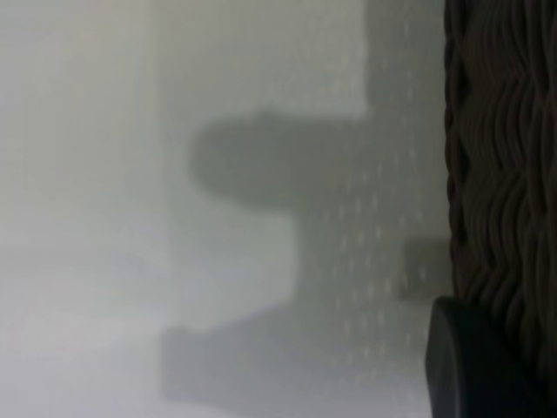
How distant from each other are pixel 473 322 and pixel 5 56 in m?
0.18

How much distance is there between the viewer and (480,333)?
4.22 inches

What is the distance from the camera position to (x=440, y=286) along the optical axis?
18.5cm

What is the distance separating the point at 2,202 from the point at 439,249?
0.509 feet

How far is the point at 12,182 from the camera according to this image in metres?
0.19

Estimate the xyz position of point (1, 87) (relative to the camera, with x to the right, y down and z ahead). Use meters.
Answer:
(-0.100, -0.045, 0.190)

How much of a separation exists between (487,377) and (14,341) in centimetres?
16.8

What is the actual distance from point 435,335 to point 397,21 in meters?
0.11

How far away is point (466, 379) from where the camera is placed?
9.1 centimetres

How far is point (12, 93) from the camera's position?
0.624 ft

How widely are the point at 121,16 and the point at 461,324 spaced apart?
15.3 centimetres

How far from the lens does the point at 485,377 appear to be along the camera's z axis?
0.09 meters

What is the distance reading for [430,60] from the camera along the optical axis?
181 millimetres

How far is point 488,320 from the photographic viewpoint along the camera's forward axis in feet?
0.38

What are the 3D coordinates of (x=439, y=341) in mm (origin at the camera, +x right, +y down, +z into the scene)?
(34, 28, 118)

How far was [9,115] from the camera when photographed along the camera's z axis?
0.625ft

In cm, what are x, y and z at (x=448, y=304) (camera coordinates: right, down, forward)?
(3.7, 2.0, 12.2)
